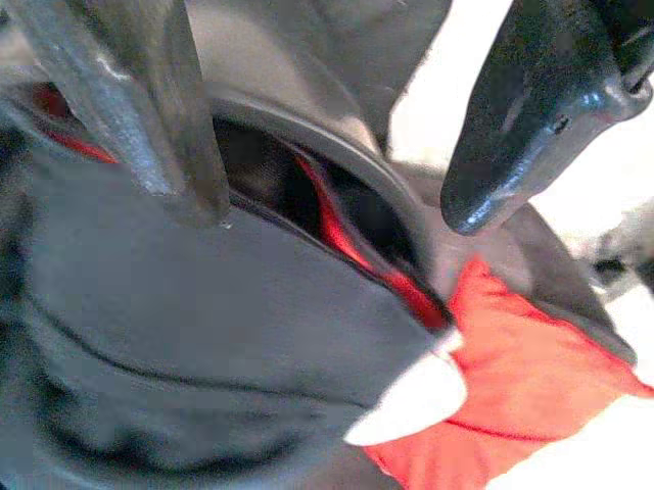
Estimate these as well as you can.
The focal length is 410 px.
So which is further, the spot at (520, 390) or the spot at (499, 134)?
The spot at (520, 390)
I'd like to know the distance between the spot at (466, 118) and the spot at (526, 384). Use inches. Roughly is fine.
About 26 in
What's the camera's distance to the spot at (475, 155)? Use inches. Roughly is fine.
About 3 in
I want to know how far the spot at (466, 118) is from the camera. Use inches. Roughly is fine.
About 3 in
From the camera, how far is the spot at (470, 183)? Use inches. Roughly is fine.
About 3 in
What's the camera depth reading for the spot at (470, 475)? Use inches. Roughly is fine.
About 28 in
